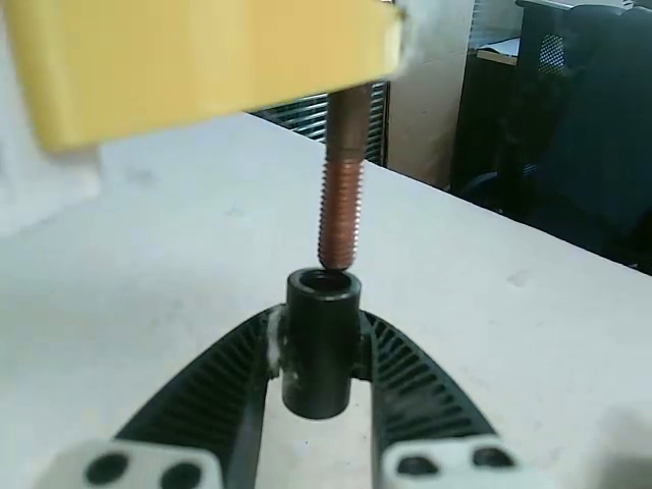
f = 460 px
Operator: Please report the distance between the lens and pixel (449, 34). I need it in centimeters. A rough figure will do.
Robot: Roughly 129cm
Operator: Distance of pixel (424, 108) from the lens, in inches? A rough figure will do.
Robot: Roughly 54in
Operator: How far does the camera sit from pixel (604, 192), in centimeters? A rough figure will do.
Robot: Roughly 46cm
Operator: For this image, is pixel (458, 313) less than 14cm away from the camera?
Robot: Nope
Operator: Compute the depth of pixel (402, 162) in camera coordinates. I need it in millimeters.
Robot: Roughly 1410mm
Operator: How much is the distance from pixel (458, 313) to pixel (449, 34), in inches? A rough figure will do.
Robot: Roughly 46in
